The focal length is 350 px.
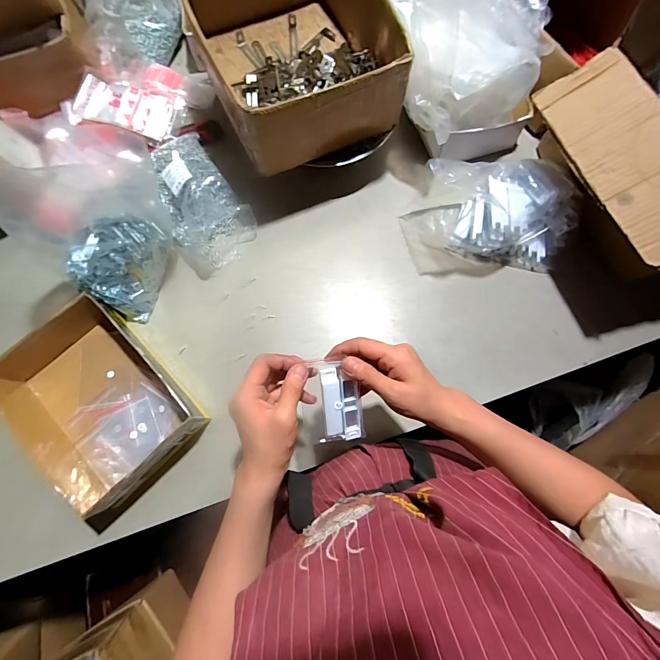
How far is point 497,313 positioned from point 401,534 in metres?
0.442

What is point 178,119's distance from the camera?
0.635 meters

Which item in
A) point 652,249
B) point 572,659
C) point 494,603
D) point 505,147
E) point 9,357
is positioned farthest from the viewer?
point 505,147

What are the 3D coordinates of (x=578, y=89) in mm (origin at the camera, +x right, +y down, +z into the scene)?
(333, -322, 472)

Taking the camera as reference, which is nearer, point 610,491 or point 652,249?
point 610,491

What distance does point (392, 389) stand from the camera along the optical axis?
363 millimetres

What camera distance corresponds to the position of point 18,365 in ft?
1.645

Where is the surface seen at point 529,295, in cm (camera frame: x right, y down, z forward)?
(33.1, -5.7, 58.6)

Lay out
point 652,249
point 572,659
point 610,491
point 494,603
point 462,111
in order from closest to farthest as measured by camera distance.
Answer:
point 572,659 < point 494,603 < point 610,491 < point 652,249 < point 462,111

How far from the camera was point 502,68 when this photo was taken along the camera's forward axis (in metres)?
0.511

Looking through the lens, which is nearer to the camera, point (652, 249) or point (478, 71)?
point (652, 249)

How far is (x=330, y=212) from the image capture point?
602 millimetres

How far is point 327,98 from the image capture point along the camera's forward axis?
45.8 centimetres

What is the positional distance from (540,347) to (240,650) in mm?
556

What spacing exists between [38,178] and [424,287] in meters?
0.648

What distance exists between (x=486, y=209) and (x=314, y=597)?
549mm

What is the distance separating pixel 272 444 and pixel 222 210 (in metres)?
0.428

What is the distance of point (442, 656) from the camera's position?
7.28 inches

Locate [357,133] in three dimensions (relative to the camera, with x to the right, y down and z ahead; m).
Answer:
(0.041, -0.299, 0.535)

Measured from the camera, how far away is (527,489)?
0.376 meters

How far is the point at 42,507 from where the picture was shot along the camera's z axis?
49.9 centimetres

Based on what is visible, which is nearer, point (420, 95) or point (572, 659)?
point (572, 659)

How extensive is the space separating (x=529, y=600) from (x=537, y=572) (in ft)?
0.050
